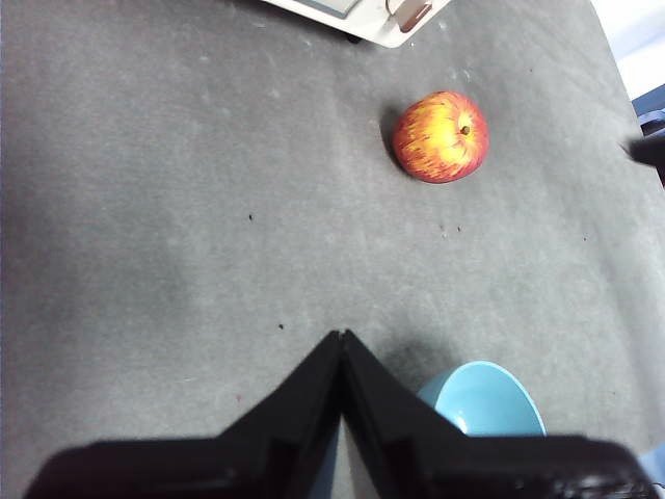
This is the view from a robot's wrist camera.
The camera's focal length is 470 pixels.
The range from the camera to the apple near 440,135 is 0.38 m.
The approach depth from the fingertips to the blue bowl near 476,395 is about 0.17 m.
In the photo, the apple near 440,135 is found to the right of the gripper.
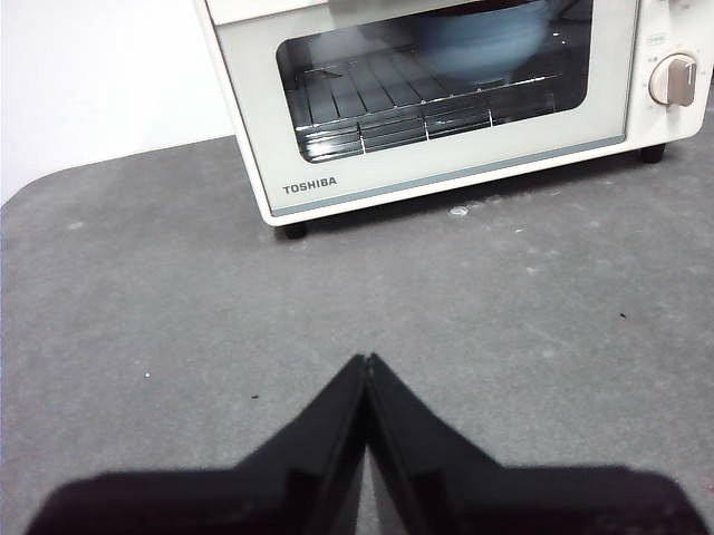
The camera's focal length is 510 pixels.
The range from the camera to the blue bowl near 476,47 is 0.36 m.
In the photo, the blue bowl near 476,47 is found to the right of the gripper.
